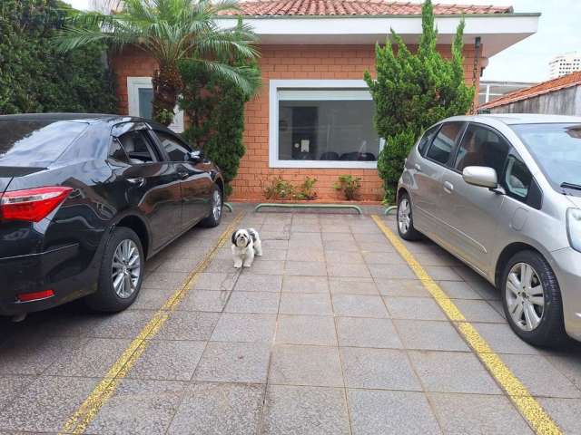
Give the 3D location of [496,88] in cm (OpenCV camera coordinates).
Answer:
(1022, -643, 2122)

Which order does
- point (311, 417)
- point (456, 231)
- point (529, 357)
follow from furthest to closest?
1. point (456, 231)
2. point (529, 357)
3. point (311, 417)

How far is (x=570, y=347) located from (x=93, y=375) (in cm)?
332

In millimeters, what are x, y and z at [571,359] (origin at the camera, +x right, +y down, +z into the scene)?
(1958, 990, 2975)

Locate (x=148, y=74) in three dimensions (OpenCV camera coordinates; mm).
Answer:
(-3043, -3062, 9141)

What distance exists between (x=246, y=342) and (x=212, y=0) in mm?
6252

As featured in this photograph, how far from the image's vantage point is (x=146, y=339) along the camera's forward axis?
3.18 m

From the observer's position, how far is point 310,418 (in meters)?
2.34

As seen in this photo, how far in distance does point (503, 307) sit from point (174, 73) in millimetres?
6148

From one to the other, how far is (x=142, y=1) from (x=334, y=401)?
21.8 ft

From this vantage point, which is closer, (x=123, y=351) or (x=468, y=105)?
(x=123, y=351)

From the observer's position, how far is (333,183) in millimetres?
9391

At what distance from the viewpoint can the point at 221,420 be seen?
7.60ft

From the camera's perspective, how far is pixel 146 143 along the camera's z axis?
4512 millimetres

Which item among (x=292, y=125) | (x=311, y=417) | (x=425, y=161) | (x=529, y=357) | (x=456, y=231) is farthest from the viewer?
(x=292, y=125)

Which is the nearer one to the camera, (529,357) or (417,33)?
(529,357)

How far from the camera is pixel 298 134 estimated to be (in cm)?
953

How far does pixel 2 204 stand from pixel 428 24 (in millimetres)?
7301

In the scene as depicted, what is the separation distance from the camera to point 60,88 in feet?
23.9

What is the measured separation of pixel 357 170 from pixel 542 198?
6.31m

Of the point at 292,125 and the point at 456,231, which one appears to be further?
the point at 292,125

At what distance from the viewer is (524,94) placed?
14.3m

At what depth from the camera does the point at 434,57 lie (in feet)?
24.2
